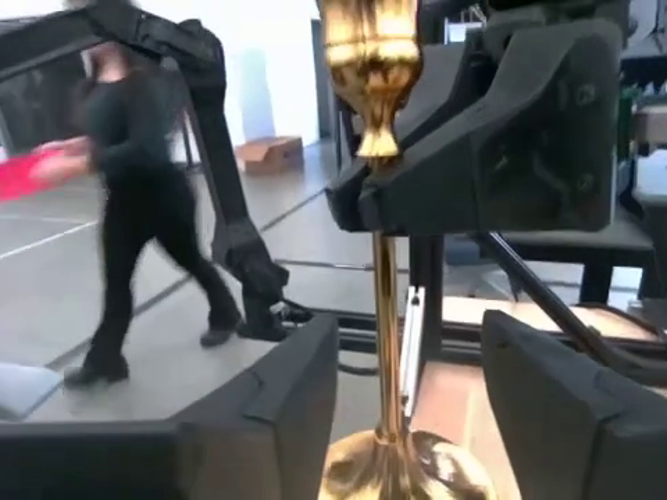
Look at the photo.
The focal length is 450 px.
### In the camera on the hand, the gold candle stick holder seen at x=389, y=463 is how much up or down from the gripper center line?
You need 3.3 cm down.

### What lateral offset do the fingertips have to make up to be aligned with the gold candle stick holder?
From here, 0.6 cm left.

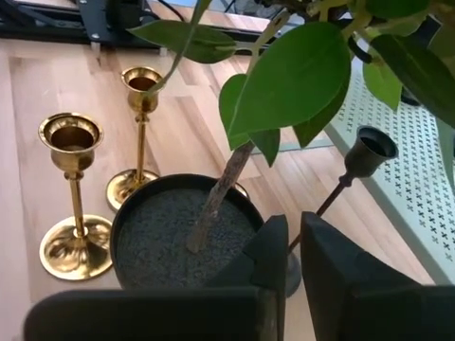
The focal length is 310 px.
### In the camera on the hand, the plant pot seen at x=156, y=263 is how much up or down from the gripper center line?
You need 8.8 cm down.

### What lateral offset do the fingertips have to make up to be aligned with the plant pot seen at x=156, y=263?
From here, 9.2 cm left.

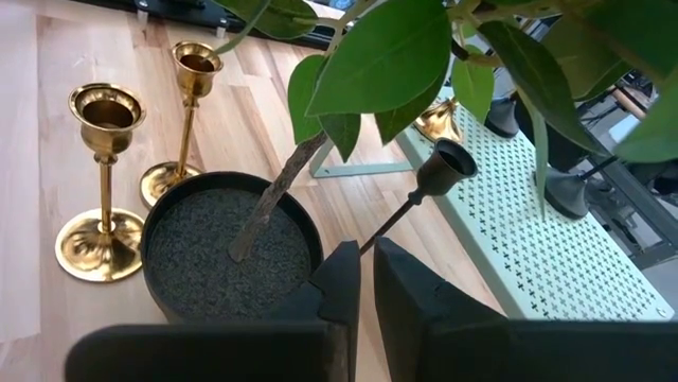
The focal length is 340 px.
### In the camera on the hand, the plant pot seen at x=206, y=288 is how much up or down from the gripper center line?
You need 7.8 cm down.

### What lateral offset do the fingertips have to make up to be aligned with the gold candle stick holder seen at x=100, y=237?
From here, 20.3 cm left.

